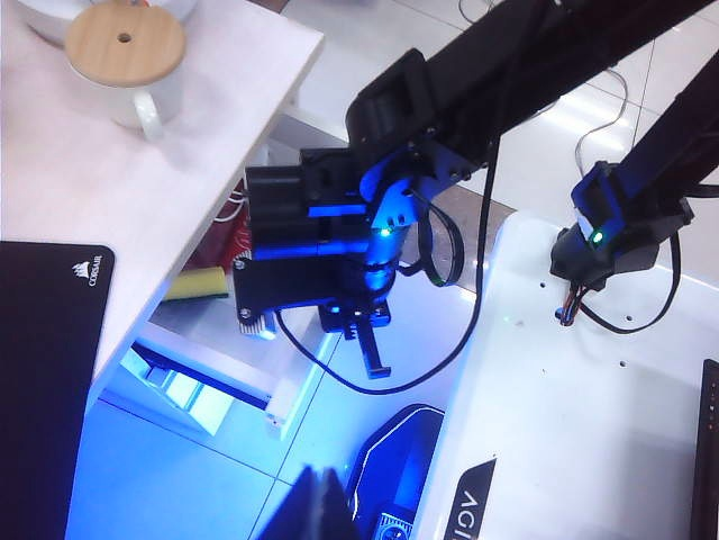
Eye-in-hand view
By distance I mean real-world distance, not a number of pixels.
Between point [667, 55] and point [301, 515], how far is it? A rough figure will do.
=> About 2.24 metres
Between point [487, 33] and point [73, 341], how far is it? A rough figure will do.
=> About 0.39 metres
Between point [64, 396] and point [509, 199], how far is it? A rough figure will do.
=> About 1.29 metres
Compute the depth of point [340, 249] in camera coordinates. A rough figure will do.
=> About 0.34 metres
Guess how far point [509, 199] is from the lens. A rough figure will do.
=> About 1.48 metres
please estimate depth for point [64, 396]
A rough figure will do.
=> About 0.41 metres
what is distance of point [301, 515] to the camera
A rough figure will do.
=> About 0.08 metres
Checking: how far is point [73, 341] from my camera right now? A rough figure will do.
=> About 0.43 metres
